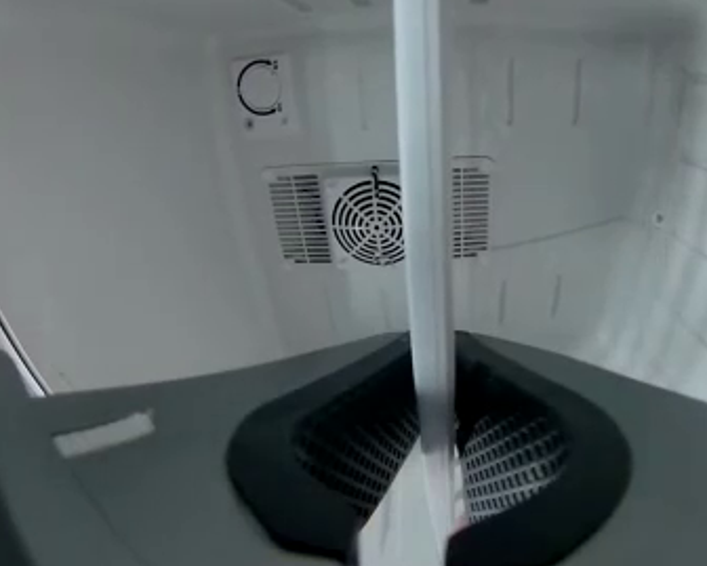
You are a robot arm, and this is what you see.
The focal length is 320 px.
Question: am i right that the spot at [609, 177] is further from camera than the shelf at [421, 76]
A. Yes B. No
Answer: A

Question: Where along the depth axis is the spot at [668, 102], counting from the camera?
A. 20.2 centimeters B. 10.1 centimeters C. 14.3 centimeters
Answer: C

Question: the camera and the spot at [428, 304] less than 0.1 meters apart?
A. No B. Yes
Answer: B

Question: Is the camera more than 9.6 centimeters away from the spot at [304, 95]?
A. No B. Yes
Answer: B

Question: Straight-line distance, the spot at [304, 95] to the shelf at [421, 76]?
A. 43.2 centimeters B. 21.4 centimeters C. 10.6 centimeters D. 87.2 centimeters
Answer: B

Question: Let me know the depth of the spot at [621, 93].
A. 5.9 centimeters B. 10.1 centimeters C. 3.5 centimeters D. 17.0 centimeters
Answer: D

